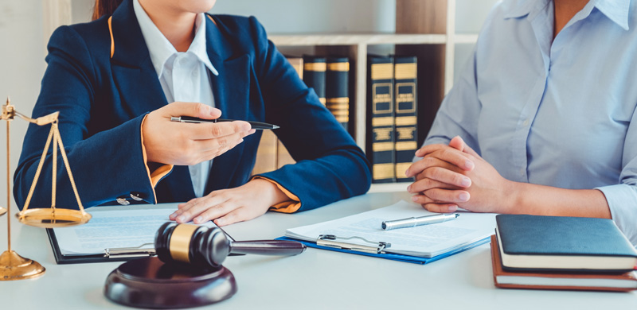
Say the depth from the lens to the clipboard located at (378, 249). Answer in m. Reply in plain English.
Looks like 1.12 m.
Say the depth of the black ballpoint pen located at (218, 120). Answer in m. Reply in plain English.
Looks like 1.19 m.
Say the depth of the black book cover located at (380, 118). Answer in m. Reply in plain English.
Looks like 2.18 m.
